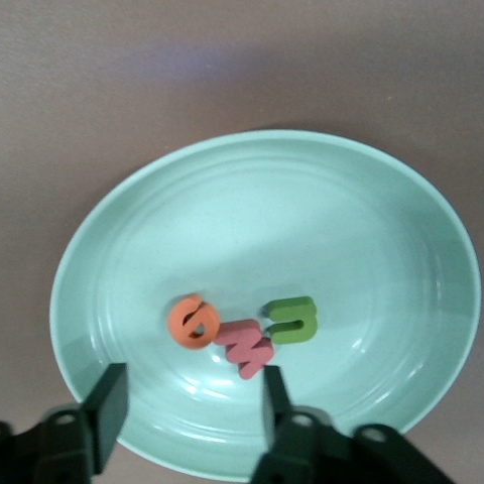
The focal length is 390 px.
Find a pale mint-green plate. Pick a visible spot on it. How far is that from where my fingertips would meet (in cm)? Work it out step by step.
Where the fingertips would meet: pixel (196, 385), depth ~ 16.4 cm
Pale mint-green plate: pixel (252, 219), depth ~ 17.8 cm
Forward = object depth - fingertip depth = 17.8 - 16.4 = 1.4 cm
Right of the fingertips ~ 2.5 cm
Down from the fingertips ~ -7.1 cm
Distance = sqrt(forward**2 + right**2 + down**2) = sqrt(1.4**2 + 2.5**2 + (-7.1)**2) = 7.7 cm
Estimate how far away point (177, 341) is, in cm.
18.9
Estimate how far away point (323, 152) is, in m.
0.155
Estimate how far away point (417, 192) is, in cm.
15.8
